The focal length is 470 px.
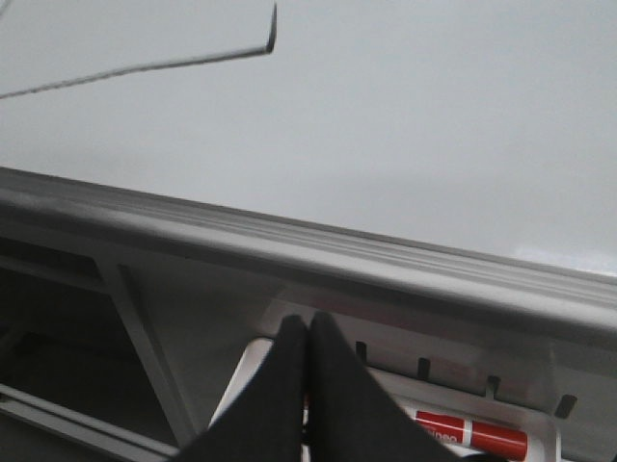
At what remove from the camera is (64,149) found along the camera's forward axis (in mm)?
253

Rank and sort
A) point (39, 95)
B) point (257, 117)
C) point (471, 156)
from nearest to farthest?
point (471, 156)
point (257, 117)
point (39, 95)

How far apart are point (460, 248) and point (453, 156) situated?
0.129 ft

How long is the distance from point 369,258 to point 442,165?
0.051 m

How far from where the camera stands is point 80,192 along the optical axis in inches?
9.59

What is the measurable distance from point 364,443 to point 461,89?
6.96 inches

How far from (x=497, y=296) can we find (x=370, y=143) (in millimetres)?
83

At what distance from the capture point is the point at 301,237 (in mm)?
216

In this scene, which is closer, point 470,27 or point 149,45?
point 470,27

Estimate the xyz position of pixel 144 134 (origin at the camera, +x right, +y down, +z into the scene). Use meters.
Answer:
(-0.086, -0.044, 0.241)

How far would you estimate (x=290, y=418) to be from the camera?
7.1cm

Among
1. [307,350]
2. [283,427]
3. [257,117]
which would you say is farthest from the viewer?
[257,117]

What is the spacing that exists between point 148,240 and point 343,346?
0.159 meters

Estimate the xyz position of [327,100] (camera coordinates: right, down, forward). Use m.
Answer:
(0.007, -0.055, 0.216)

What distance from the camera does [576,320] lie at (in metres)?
0.183

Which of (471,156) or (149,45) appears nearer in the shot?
(471,156)

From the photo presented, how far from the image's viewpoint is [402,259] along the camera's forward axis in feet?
0.666

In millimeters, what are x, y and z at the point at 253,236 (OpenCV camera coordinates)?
(-27, 7, 218)

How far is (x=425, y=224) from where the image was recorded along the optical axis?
0.202 meters

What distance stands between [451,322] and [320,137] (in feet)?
0.334

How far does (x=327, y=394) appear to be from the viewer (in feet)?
0.260

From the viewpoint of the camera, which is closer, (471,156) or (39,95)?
(471,156)

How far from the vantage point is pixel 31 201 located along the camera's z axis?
24.6 centimetres
